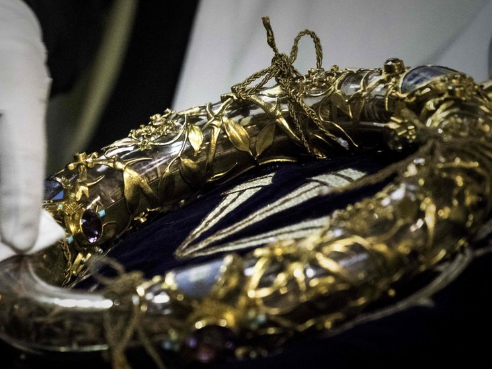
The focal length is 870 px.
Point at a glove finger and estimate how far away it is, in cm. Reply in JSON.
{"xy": [20, 171], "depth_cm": 46.2}
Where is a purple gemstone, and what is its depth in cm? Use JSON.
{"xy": [212, 343], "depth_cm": 36.2}
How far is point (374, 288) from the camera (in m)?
0.372
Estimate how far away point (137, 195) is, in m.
0.513
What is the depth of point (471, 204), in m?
0.391
